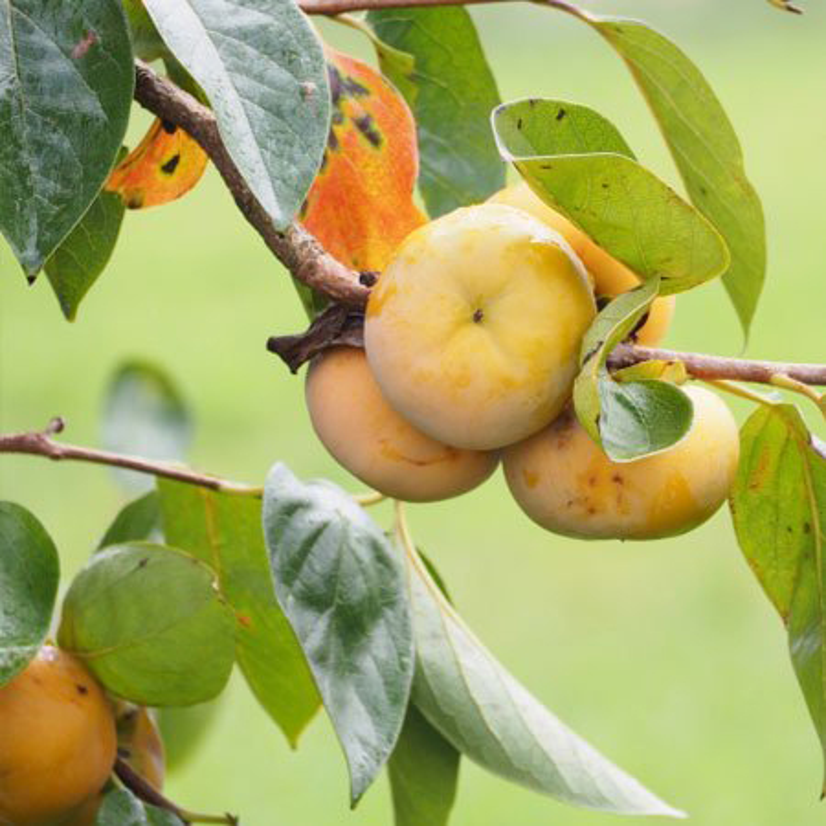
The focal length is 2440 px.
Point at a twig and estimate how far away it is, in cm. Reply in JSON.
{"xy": [243, 195], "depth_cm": 72.5}
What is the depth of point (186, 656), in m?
0.84
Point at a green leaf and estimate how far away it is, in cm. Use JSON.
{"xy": [342, 612], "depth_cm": 74.0}
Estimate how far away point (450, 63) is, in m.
0.92
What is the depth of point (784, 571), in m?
0.74
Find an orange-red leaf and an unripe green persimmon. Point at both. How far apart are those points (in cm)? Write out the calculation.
Orange-red leaf: at (364, 169), depth ≈ 81.9 cm
Unripe green persimmon: at (479, 325), depth ≈ 66.7 cm
Gap in the image plane ≈ 6.7 cm
Depth gap = 81.9 − 66.7 = 15.2 cm
Total distance = √(gap in the image plane² + depth gap²) = √(6.7² + 15.2²) = 16.6 cm
